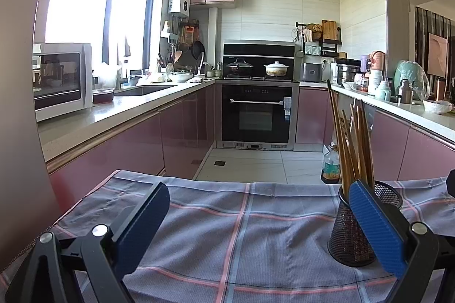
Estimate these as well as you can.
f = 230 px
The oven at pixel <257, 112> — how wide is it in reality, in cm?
Best guess: 87.5 cm.

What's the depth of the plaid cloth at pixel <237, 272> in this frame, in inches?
9.2 in, roughly.

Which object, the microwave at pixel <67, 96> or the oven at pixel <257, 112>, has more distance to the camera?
Probably the oven.

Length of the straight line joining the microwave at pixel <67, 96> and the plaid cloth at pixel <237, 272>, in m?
They're about 0.761 m apart.

